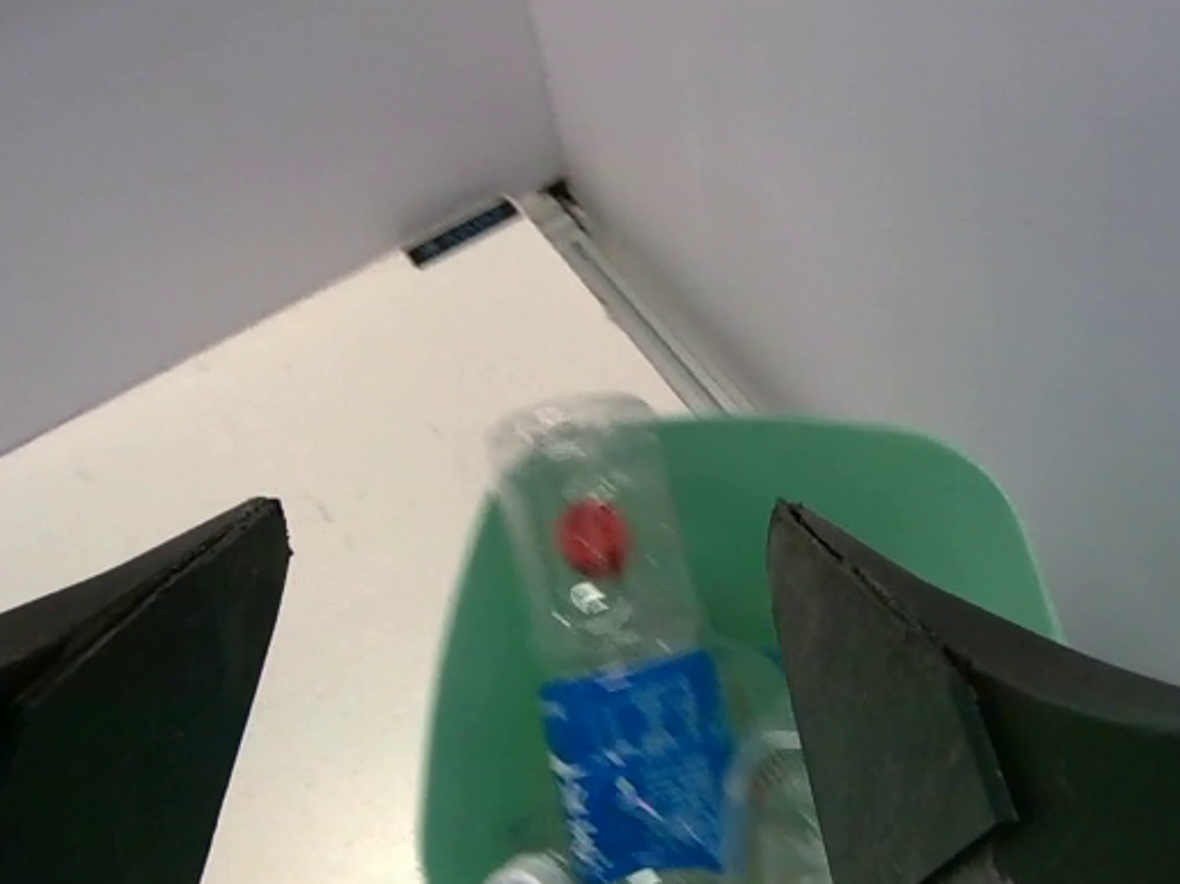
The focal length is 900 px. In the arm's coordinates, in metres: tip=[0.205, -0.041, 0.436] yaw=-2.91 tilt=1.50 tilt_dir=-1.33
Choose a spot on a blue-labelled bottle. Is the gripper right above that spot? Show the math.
Blue-labelled bottle: pixel (626, 743)
Spot straight below the gripper: (653, 779)
Error right in the picture ≈ -0.008 m
Error up in the picture ≈ 0.011 m
Picture right, in the arm's axes = (cos(yaw), sin(yaw)) = (cos(-2.91), sin(-2.91)) = (-0.973, -0.230)
Picture up, in the arm's axes = (-sin(yaw), cos(yaw)) = (0.230, -0.973)
Move = error right × picture right + error up × picture up = -0.008 × (-0.973, -0.230) + 0.011 × (0.230, -0.973) = (0.010, -0.009) m
Goal = tip + move = (0.205, -0.041) + (0.010, -0.009) = (0.215, -0.050) m
Distance to move = √(0.010² + (-0.009)²) = 0.013 m
Lined up (within 0.02 m)? 0.013 < 0.02, so yes
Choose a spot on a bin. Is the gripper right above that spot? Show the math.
Bin: pixel (887, 461)
Spot straight below the gripper: (653, 779)
Error right in the picture ≈ 0.098 m
Error up in the picture ≈ 0.118 m
Picture right, in the arm's axes = (cos(yaw), sin(yaw)) = (cos(-2.91), sin(-2.91)) = (-0.973, -0.230)
Picture up, in the arm's axes = (-sin(yaw), cos(yaw)) = (0.230, -0.973)
Move = error right × picture right + error up × picture up = 0.098 × (-0.973, -0.230) + 0.118 × (0.230, -0.973) = (-0.068, -0.137) m
Goal = tip + move = (0.205, -0.041) + (-0.068, -0.137) = (0.137, -0.178) m
Distance to move = √((-0.068)² + (-0.137)²) = 0.153 m
Lined up (within 0.02 m)? 0.153 ≥ 0.02, so no
